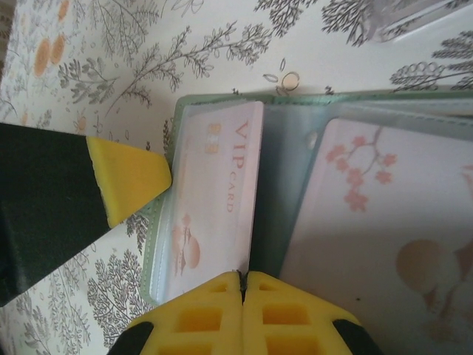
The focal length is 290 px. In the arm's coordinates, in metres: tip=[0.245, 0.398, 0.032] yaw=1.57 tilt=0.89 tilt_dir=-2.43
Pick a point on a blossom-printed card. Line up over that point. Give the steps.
Blossom-printed card: pixel (381, 245)
Spot straight below the gripper: (271, 280)
Offset right in the picture ≈ 0.039 m
Offset up in the picture ≈ 0.013 m
Picture right, in the arm's axes = (cos(yaw), sin(yaw)) = (cos(1.57), sin(1.57)) = (0.001, 1.000)
Picture up, in the arm's axes = (-sin(yaw), cos(yaw)) = (-1.000, 0.001)
Move = offset right × picture right + offset up × picture up = 0.039 × (0.001, 1.000) + 0.013 × (-1.000, 0.001) = (-0.013, 0.039) m
Target = tip + move = (0.245, 0.398) + (-0.013, 0.039) = (0.232, 0.437) m
Length of the move = √((-0.013)² + 0.039²) = 0.041 m
Lined up already (within 0.02 m)? 0.041 ≥ 0.02, so no
